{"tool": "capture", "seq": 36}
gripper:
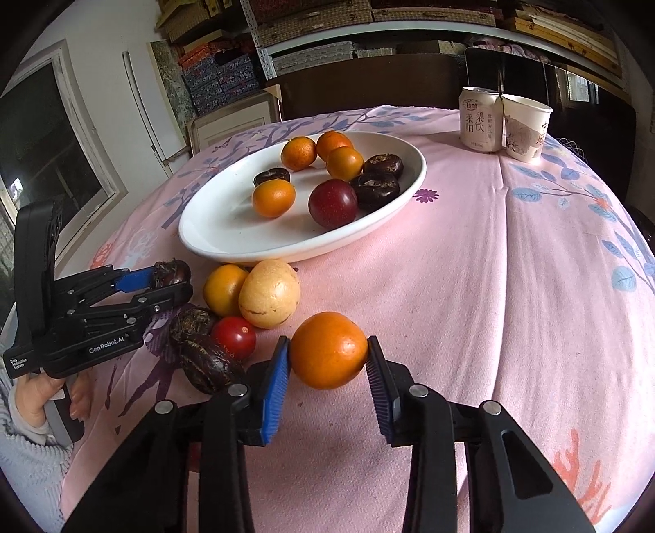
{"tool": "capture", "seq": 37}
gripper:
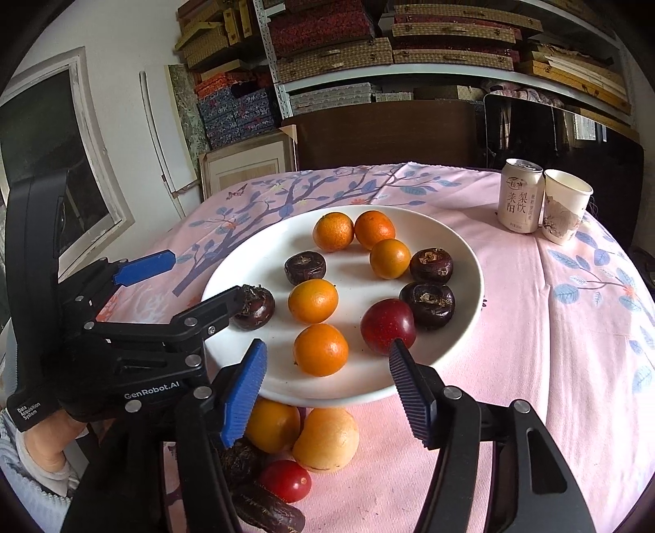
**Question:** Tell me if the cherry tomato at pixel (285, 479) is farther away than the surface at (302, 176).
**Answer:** no

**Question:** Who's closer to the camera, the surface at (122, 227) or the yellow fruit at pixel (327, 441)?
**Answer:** the yellow fruit at pixel (327, 441)

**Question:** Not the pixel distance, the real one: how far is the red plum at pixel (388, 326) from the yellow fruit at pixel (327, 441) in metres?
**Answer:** 0.080 m

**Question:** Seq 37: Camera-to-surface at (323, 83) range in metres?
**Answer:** 0.897 m

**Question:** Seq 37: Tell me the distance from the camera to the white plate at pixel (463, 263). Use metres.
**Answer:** 0.205 m

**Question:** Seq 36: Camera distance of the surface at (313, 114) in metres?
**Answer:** 1.013 m

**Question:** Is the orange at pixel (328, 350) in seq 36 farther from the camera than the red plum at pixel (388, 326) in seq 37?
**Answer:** no

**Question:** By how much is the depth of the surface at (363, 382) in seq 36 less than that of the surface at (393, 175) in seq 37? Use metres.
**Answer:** 0.317 m

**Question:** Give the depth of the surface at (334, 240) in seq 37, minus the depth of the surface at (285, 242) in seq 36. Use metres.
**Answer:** 0.063 m

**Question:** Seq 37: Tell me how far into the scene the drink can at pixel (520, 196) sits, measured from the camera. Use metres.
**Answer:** 0.234 m

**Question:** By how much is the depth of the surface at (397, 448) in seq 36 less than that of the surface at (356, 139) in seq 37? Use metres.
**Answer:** 0.905 m

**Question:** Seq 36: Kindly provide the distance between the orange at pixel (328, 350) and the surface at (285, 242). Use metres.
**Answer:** 0.124 m

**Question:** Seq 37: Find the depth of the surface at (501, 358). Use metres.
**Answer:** 0.153 m

